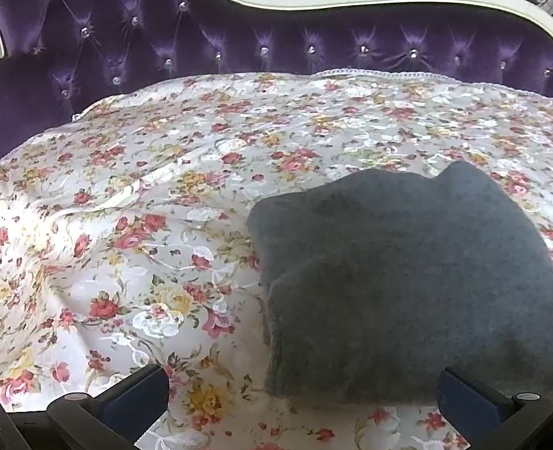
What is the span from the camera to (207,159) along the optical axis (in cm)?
48.5

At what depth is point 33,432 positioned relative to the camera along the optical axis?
0.08 meters

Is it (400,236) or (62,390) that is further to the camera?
(400,236)

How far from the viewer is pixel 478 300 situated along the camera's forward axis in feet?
0.73

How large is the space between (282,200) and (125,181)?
213mm

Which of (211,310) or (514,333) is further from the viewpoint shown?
(211,310)

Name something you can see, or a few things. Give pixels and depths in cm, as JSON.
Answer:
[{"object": "dark grey knitted garment", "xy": [416, 280], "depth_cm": 23.9}, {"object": "purple tufted sofa", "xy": [150, 24], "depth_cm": 75.6}, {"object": "floral cloth", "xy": [127, 234], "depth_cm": 35.1}]

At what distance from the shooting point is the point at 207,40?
0.79 meters

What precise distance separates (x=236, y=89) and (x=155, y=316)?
510mm

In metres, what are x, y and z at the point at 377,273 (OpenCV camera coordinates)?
(0.060, 0.028, 0.245)

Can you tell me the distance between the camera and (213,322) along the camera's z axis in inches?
10.94

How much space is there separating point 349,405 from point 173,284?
0.16 m

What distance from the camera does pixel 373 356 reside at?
19.9 cm

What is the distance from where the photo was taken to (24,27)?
0.65m

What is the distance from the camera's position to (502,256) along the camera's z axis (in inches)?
10.14

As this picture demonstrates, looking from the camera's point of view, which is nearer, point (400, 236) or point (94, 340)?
point (94, 340)

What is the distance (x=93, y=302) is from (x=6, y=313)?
0.492ft

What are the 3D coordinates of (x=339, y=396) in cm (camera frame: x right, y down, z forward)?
(3.0, 8.3, 19.3)
